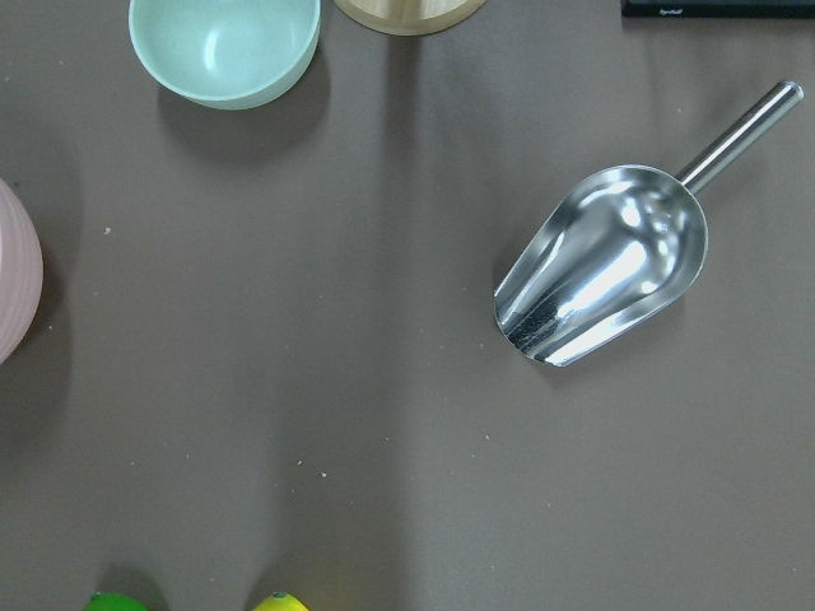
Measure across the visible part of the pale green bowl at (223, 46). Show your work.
Actual span: about 11.9 cm
Edges: (136, 55), (312, 55)
Span in the image = 312 - 136 = 176 px
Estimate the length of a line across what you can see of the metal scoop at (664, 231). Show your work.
Actual span: about 8.7 cm
Edges: (623, 165), (695, 280)
Span in the image = sqrt((695 - 623)^2 + (280 - 165)^2) = 136 px
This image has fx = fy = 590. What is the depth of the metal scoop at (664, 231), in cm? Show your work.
Depth = focal length * actual span / span in the image = 590 * 8.7 / 136 = 37.7 cm
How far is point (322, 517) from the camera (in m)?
0.41
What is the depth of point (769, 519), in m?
0.39
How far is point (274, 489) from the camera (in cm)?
41.6
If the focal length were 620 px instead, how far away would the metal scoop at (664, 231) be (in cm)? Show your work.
Depth = focal length * actual span / span in the image = 620 * 8.7 / 136 = 39.7 cm
